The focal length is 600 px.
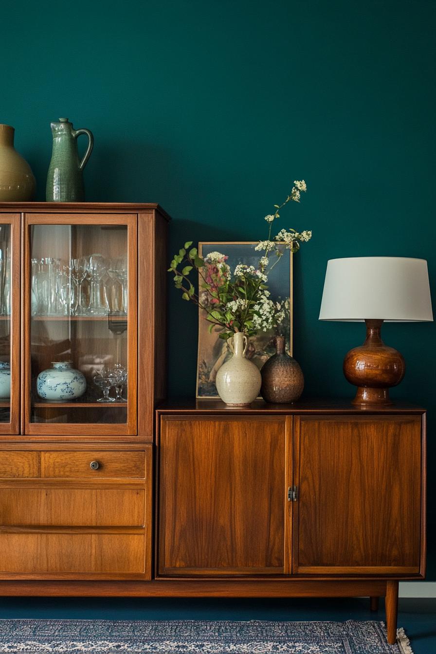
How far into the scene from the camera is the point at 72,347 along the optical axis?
2430mm

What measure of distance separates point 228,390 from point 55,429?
0.69 meters

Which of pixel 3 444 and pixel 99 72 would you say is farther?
pixel 99 72

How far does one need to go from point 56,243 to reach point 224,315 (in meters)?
0.75

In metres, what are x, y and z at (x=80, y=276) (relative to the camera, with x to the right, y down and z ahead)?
(-0.56, -0.20, 2.45)

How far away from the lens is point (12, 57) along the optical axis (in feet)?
9.21

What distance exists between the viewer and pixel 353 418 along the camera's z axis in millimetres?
2340

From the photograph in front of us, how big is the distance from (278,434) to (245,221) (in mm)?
1022

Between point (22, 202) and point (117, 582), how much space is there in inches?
61.0

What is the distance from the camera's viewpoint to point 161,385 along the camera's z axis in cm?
260

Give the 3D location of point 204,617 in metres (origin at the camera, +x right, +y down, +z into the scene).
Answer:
(-0.06, 1.21, 2.51)

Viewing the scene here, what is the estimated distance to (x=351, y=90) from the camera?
9.18 ft

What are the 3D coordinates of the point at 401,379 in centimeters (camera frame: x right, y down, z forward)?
(75, 22, 247)

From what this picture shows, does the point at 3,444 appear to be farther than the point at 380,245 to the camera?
No

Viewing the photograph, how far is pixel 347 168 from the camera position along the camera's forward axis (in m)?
2.79

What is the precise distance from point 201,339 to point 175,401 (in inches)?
12.5

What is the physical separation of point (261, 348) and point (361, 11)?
5.32 ft

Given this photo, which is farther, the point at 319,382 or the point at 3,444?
the point at 319,382

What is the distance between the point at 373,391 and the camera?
2.47 meters

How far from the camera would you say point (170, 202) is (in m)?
2.81

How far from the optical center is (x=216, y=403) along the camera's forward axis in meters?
2.56
